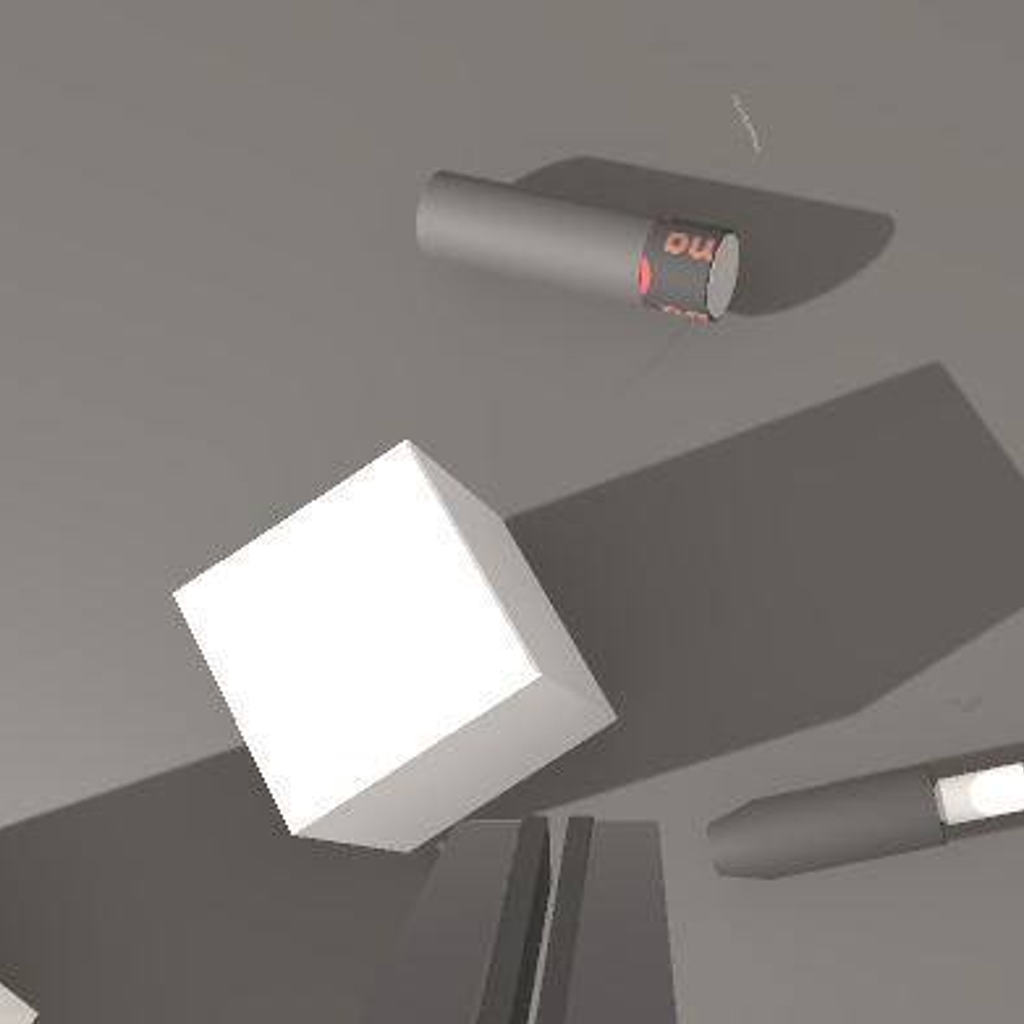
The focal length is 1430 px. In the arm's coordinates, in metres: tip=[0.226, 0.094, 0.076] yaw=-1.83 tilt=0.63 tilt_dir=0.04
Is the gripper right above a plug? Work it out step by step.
Plug: pixel (907, 810)
Spot straight below the gripper: (766, 892)
Error right in the picture ≈ 0.021 m
Error up in the picture ≈ 0.011 m
Picture right, in the arm's axes = (cos(yaw), sin(yaw)) = (cos(-1.83), sin(-1.83)) = (-0.256, -0.967)
Picture up, in the arm's axes = (-sin(yaw), cos(yaw)) = (0.967, -0.256)
Move = error right · picture right + error up · picture up = 0.021 · (-0.256, -0.967) + 0.011 · (0.967, -0.256) = (0.005, -0.023) m
New position = tip + move = (0.226, 0.094) + (0.005, -0.023) = (0.231, 0.071) m
Distance to move = √(0.005² + (-0.023)²) = 0.024 m
Lined up (within 0.02 m)? 0.024 ≥ 0.02, so no
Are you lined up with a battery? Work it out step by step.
Battery: pixel (580, 244)
Spot straight below the gripper: (766, 892)
Error right in the picture ≈ -0.026 m
Error up in the picture ≈ 0.098 m
Picture right, in the arm's axes = (cos(yaw), sin(yaw)) = (cos(-1.83), sin(-1.83)) = (-0.256, -0.967)
Picture up, in the arm's axes = (-sin(yaw), cos(yaw)) = (0.967, -0.256)
Move = error right · picture right + error up · picture up = -0.026 · (-0.256, -0.967) + 0.098 · (0.967, -0.256) = (0.101, 0.000) m
New position = tip + move = (0.226, 0.094) + (0.101, 0.000) = (0.327, 0.094) m
Distance to move = √(0.101² + 0.000²) = 0.101 m
Lined up (within 0.02 m)? 0.101 ≥ 0.02, so no
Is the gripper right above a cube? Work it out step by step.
Cube: pixel (391, 658)
Spot straight below the gripper: (766, 892)
Error right in the picture ≈ -0.043 m
Error up in the picture ≈ 0.029 m
Picture right, in the arm's axes = (cos(yaw), sin(yaw)) = (cos(-1.83), sin(-1.83)) = (-0.256, -0.967)
Picture up, in the arm's axes = (-sin(yaw), cos(yaw)) = (0.967, -0.256)
Move = error right · picture right + error up · picture up = -0.043 · (-0.256, -0.967) + 0.029 · (0.967, -0.256) = (0.039, 0.034) m
New position = tip + move = (0.226, 0.094) + (0.039, 0.034) = (0.265, 0.128) m
Distance to move = √(0.039² + 0.034²) = 0.052 m
Lined up (within 0.02 m)? 0.052 ≥ 0.02, so no
